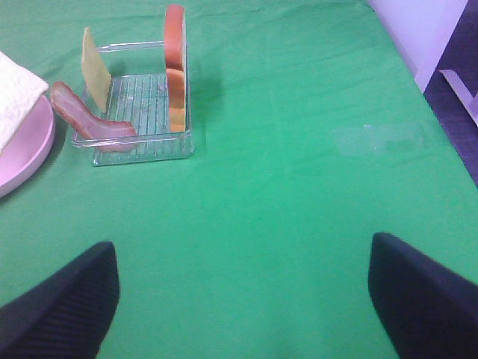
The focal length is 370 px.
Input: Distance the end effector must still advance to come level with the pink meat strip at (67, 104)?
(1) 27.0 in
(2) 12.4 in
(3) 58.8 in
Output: 2
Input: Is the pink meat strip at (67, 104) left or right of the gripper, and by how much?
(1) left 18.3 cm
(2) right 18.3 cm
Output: 1
